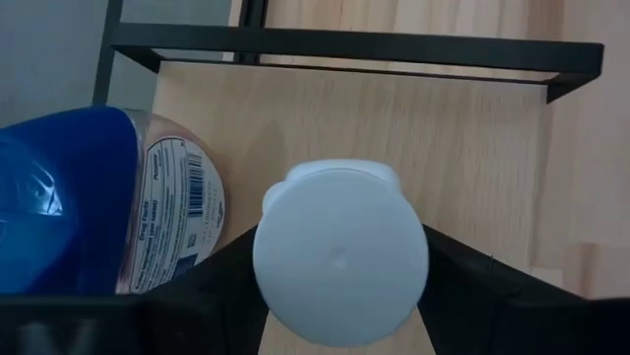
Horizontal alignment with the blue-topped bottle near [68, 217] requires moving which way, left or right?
left
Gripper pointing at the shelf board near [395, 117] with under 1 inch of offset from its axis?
No
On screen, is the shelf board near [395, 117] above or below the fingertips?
Above
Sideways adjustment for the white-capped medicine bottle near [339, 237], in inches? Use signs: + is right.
-0.2
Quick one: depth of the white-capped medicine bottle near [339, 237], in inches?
2.7
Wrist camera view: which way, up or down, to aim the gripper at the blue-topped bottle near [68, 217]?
up
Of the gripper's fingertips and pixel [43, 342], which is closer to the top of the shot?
The gripper's fingertips
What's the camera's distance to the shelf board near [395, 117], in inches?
5.8
